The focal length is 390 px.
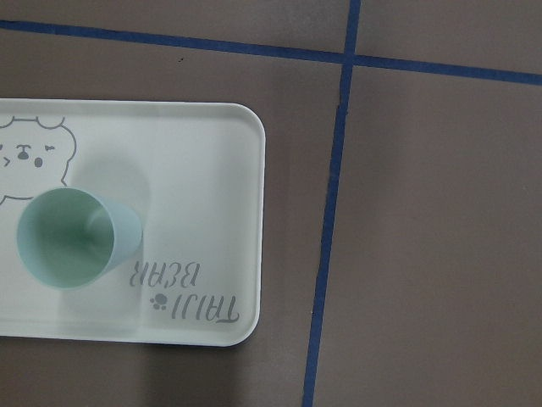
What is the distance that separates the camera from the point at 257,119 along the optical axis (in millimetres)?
366

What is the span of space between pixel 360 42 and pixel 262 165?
0.150 meters

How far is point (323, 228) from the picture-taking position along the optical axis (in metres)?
0.368

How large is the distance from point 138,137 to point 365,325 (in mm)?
277

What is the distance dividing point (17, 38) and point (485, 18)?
1.489 ft

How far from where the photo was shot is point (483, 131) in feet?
1.206

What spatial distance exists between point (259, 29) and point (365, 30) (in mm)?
101

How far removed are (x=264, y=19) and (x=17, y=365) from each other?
405 millimetres

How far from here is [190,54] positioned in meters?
0.377

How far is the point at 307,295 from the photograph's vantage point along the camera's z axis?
14.40 inches

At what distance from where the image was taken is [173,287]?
14.51 inches

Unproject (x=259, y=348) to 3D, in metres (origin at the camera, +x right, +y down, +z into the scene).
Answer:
(-0.012, 0.137, 0.365)

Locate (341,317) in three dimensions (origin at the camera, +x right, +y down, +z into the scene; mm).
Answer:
(65, 107, 364)

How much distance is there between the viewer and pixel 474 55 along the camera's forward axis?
371 mm

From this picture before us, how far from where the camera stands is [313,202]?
36.9 cm

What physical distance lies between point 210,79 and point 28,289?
26.5 cm

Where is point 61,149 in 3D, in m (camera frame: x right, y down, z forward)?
(-0.202, -0.050, 0.376)

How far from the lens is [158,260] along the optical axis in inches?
14.57
